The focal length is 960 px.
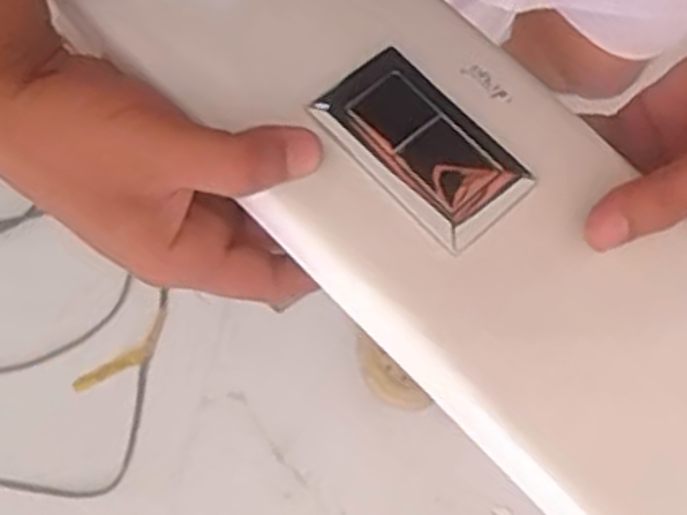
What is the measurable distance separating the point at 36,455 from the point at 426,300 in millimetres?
1133

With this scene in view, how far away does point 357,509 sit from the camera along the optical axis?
1.279 m

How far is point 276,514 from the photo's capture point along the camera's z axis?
4.192ft

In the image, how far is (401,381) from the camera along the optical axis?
119.1 centimetres

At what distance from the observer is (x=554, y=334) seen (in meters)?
0.352

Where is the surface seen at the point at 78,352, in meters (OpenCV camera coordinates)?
(-0.350, 0.124, 1.358)

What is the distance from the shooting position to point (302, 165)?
1.185 ft

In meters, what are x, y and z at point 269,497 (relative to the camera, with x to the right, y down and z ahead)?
(-0.088, 0.308, 1.283)

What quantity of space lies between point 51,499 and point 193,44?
1.031 m

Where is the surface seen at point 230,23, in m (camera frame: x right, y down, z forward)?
(-0.048, -0.104, 0.428)

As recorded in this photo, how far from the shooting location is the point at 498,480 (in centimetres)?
126.7

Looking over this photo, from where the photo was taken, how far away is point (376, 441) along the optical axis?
129.3cm

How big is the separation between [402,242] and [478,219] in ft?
0.100

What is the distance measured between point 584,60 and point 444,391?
0.520m

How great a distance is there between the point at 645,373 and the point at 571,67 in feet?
1.759

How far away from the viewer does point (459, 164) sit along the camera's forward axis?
0.365 meters

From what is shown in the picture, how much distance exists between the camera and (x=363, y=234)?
362 millimetres
